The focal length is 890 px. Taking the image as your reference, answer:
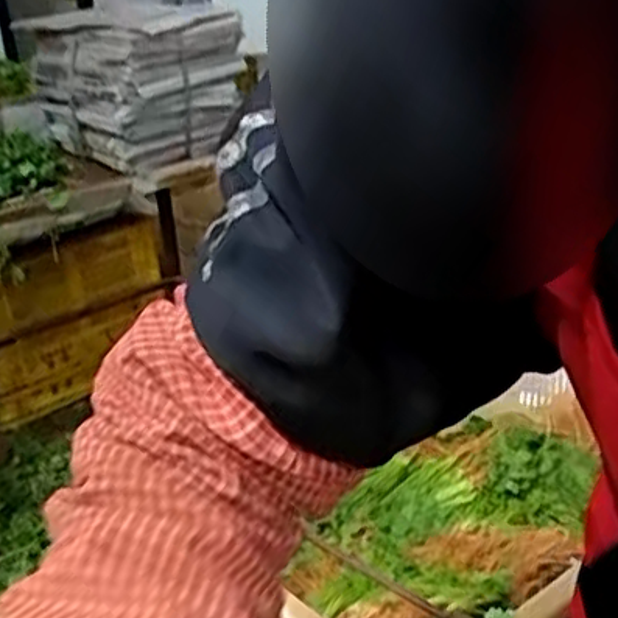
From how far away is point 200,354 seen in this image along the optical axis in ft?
1.092

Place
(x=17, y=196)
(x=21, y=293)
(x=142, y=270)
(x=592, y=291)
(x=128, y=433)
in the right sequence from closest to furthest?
(x=592, y=291) → (x=128, y=433) → (x=17, y=196) → (x=21, y=293) → (x=142, y=270)

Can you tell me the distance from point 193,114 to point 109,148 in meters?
0.173

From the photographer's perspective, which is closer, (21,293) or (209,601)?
(209,601)

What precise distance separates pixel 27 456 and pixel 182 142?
0.908 metres

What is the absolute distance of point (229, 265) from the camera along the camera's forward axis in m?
0.310

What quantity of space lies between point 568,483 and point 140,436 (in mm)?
833

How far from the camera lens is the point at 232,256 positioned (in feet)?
1.021

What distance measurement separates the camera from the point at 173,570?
0.316 metres

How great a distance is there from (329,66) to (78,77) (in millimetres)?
1335

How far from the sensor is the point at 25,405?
218.9cm

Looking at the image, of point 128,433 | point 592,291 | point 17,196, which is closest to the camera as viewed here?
point 592,291

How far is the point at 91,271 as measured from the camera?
204.2cm

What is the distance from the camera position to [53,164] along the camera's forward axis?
60.41 inches

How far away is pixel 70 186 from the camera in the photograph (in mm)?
1559

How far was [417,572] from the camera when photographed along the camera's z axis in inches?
35.96

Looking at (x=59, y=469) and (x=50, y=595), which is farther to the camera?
(x=59, y=469)

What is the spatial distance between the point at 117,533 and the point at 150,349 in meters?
0.073

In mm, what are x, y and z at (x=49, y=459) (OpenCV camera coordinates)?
(-602, 349, 2034)

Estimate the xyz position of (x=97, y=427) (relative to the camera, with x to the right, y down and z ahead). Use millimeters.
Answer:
(-87, 48, 360)

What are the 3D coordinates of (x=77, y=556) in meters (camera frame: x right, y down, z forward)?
(-0.082, 0.088, 0.311)

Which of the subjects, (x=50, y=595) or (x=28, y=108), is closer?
(x=50, y=595)

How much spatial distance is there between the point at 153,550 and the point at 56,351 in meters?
1.982
